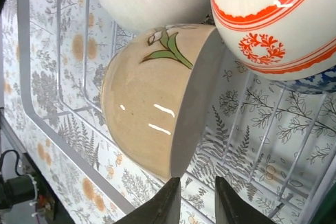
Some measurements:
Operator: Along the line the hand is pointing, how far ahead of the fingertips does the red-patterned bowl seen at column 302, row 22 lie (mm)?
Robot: 41 millimetres
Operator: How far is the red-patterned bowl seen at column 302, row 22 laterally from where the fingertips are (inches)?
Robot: 1.9 inches right
